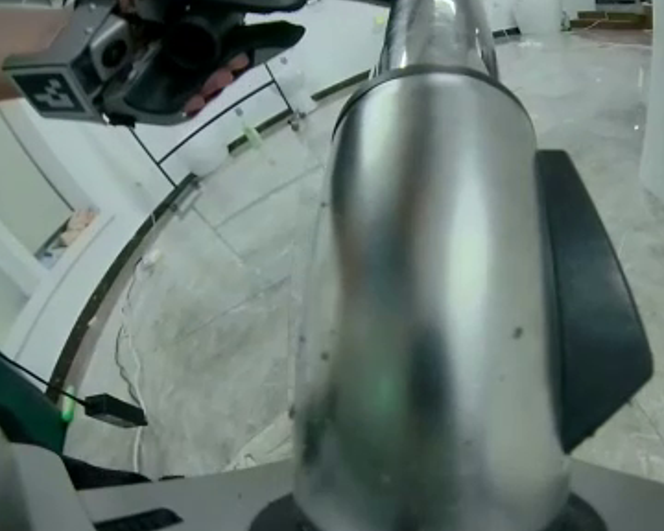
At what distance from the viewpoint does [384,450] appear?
0.203ft

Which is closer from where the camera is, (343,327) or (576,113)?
(343,327)

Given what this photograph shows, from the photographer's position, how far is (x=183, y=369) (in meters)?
0.638

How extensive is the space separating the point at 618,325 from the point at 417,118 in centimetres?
7.9

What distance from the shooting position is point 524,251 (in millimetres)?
57

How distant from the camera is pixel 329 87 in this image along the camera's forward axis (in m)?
3.049

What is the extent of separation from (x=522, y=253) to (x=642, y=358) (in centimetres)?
4.6

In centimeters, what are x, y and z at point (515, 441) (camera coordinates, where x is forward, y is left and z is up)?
(5.0, -4.2, -4.4)

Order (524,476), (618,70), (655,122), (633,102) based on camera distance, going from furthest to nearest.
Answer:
(618,70) > (633,102) > (655,122) > (524,476)

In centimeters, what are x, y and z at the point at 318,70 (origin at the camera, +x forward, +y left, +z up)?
(293.9, 27.8, 213.1)

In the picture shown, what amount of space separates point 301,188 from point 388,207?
983 mm

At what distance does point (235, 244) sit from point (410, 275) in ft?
3.203

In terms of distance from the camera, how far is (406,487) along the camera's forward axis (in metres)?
0.058

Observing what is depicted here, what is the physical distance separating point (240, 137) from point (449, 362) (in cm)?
377.5

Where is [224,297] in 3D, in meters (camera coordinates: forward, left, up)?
(0.745, 0.278, -0.078)

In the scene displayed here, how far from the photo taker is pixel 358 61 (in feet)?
9.374

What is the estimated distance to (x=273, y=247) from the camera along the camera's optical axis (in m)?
0.777

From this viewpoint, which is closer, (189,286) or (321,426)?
(321,426)

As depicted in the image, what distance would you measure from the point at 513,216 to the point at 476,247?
0.013m

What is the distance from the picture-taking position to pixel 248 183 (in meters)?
1.585

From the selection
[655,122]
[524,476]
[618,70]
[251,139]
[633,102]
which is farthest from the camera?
[251,139]

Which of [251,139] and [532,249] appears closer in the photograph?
[532,249]

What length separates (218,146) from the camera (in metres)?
3.191
